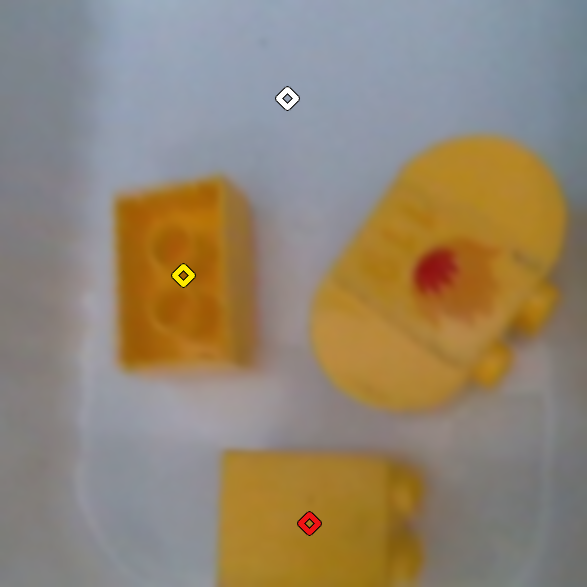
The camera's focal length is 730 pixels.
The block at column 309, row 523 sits 6.2 in from the camera.
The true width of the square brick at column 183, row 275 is 1.4 in.
